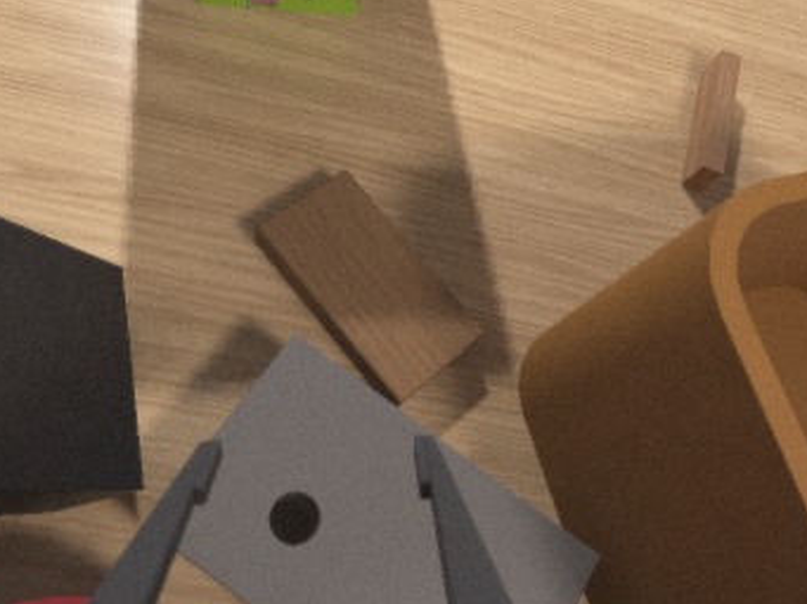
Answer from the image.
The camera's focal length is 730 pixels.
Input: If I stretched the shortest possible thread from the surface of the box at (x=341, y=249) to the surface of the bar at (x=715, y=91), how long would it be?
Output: around 128 millimeters
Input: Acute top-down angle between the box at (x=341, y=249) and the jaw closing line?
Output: around 51 degrees
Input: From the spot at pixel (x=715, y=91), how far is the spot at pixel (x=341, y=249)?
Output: around 190 millimeters
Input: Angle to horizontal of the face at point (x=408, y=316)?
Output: around 0 degrees
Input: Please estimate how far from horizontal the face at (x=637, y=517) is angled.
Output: around 90 degrees
